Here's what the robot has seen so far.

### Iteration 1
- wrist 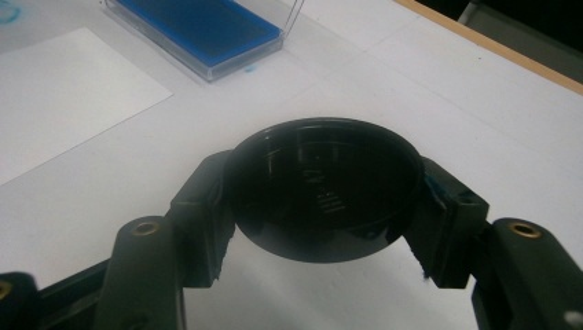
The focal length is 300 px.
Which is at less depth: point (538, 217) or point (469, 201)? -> point (469, 201)
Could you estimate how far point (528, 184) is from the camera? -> about 22.3 cm

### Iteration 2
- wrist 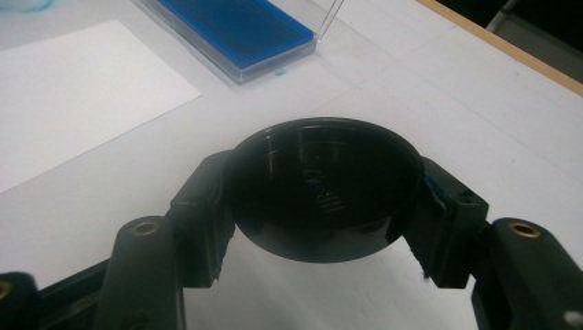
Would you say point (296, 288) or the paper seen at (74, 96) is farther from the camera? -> the paper seen at (74, 96)
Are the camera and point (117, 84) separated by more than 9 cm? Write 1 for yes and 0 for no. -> 1
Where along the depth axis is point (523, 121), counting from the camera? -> about 26.9 cm

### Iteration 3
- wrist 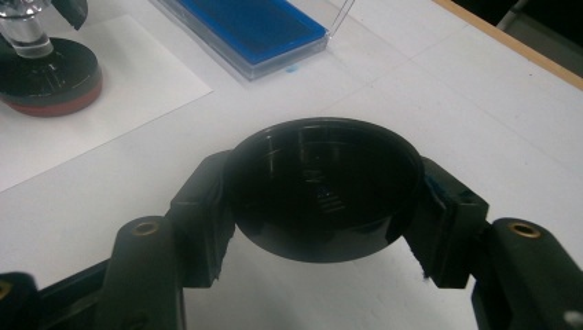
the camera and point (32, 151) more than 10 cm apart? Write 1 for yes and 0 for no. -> 1
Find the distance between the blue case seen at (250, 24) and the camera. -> about 23.3 cm
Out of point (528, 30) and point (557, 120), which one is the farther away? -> point (528, 30)

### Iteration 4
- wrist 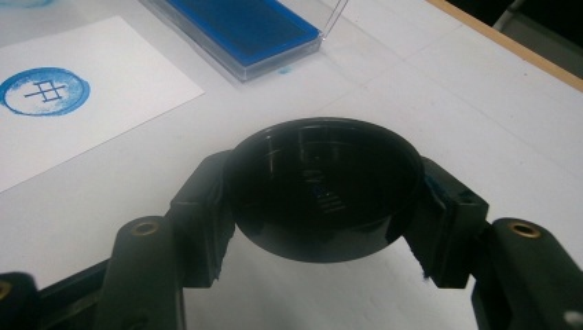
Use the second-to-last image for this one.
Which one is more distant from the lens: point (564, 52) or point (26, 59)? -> point (564, 52)
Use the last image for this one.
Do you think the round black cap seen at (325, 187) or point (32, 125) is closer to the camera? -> the round black cap seen at (325, 187)
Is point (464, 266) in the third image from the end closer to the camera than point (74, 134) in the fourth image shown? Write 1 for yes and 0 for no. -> 1
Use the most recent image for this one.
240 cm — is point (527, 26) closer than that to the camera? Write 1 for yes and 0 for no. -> 1
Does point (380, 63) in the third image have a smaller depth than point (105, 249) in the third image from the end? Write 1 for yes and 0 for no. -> 0
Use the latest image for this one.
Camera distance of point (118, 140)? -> about 16.5 cm
